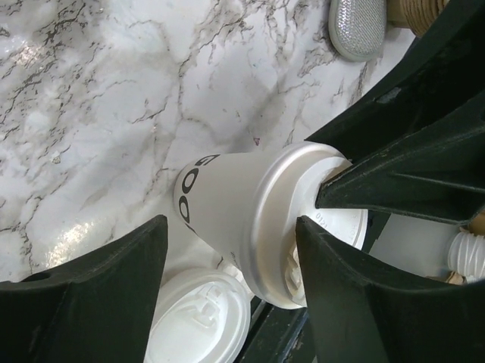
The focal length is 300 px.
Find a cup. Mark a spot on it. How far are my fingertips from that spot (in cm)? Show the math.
Where the fingertips would meet: at (231, 222), depth ≈ 14.9 cm
Cup: at (241, 200), depth ≈ 13.8 cm
Ahead = object depth - fingertip depth = 13.8 - 14.9 = -1.1 cm
Right of the fingertips ≈ 0.5 cm
Down from the fingertips ≈ -1.1 cm
Distance = √(ahead² + right² + down²) = √((-1.1)² + 0.5² + (-1.1)²) = 1.6 cm
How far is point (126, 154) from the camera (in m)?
0.20
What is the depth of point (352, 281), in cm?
7.2
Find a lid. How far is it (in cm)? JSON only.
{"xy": [202, 310], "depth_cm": 23.3}
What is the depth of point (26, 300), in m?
0.05
